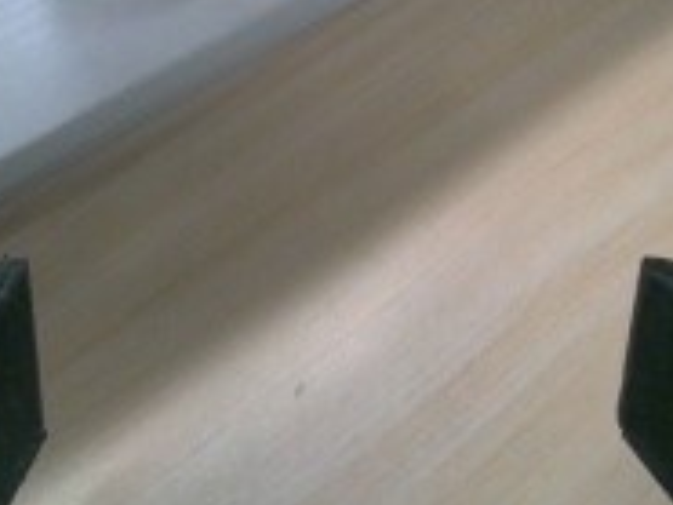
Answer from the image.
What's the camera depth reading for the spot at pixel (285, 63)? roughly 0.181 m
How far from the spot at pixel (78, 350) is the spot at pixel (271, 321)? roughly 0.035 m
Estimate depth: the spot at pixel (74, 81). roughly 0.152 m
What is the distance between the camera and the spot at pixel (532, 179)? roughly 0.172 m
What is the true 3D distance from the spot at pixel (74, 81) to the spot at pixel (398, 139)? roughly 0.069 m
